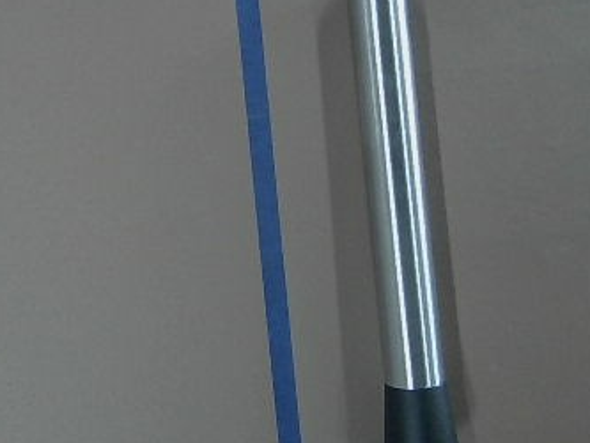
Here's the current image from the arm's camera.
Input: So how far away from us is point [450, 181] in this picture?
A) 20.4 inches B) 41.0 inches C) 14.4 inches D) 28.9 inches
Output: C
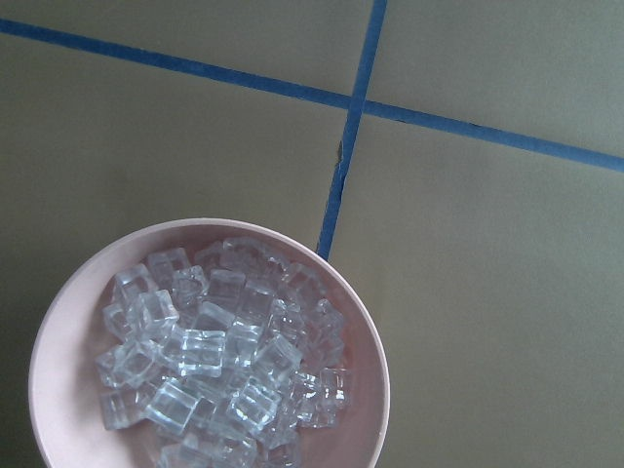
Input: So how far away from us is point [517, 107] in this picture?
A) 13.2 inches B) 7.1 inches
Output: A
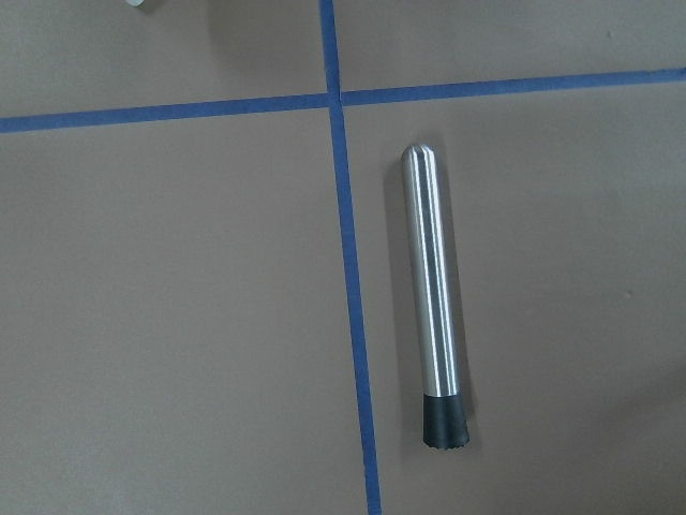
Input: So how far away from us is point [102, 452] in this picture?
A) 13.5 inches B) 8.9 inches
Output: A
